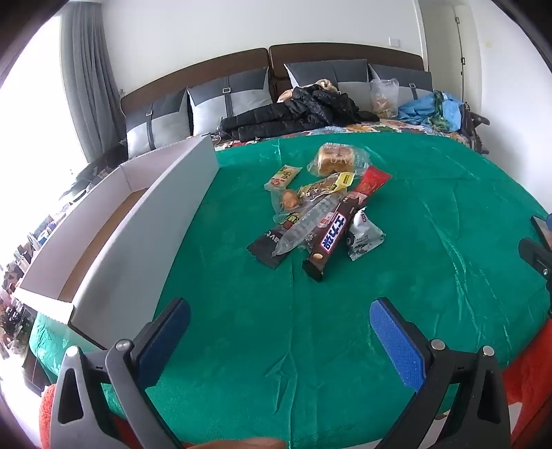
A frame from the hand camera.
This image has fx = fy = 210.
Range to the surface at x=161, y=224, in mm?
258 millimeters.
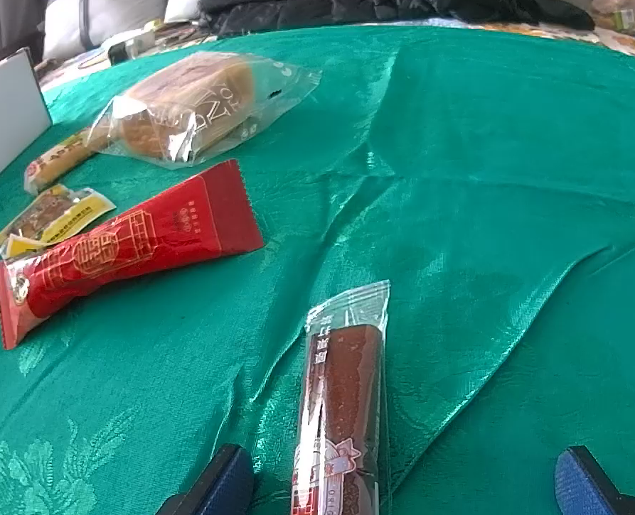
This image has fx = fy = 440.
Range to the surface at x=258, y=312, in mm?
157 millimeters.
